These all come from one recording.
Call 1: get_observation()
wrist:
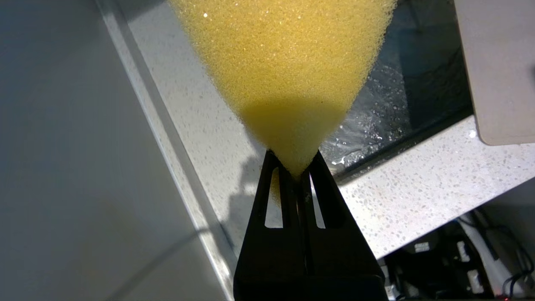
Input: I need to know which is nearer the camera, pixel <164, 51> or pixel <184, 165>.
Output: pixel <184, 165>
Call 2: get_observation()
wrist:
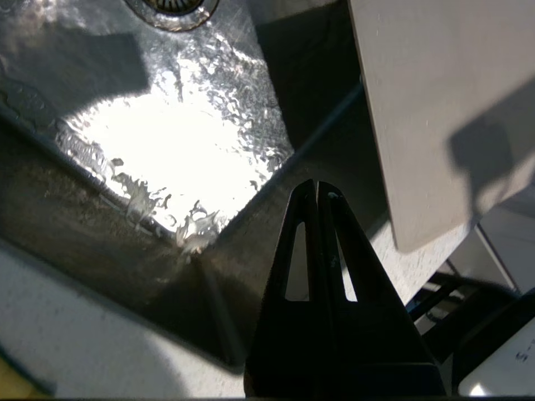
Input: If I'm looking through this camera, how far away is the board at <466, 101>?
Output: 0.334 meters
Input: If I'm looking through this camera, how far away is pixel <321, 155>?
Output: 0.492 meters
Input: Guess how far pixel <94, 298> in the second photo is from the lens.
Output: 0.261 meters
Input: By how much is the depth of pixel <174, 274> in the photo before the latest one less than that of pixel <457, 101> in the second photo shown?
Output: 0.074 meters
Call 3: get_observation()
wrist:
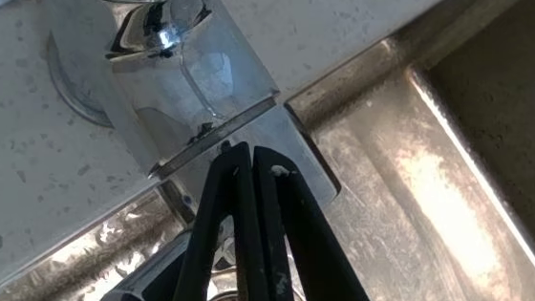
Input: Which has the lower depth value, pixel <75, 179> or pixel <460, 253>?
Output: pixel <75, 179>
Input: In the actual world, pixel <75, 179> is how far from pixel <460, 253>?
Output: 0.350 meters
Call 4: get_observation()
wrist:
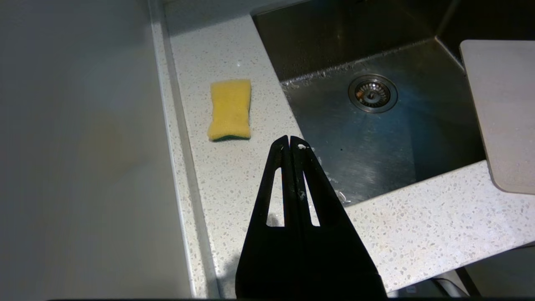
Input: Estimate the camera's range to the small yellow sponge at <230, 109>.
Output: 0.378 meters
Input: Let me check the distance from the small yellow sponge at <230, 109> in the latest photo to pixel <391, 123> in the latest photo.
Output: 0.413 meters
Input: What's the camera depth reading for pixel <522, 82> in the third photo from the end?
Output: 0.353 meters
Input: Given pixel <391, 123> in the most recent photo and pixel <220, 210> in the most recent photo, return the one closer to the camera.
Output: pixel <220, 210> in the most recent photo
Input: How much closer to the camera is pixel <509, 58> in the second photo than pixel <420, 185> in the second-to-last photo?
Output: 0.144 meters
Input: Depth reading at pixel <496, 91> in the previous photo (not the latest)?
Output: 0.437 meters
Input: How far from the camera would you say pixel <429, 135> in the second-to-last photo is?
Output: 0.491 meters
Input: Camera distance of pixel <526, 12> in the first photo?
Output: 0.366 meters
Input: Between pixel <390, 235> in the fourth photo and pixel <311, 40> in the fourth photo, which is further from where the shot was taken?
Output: pixel <311, 40> in the fourth photo
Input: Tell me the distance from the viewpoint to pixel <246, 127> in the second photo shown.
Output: 0.488 meters
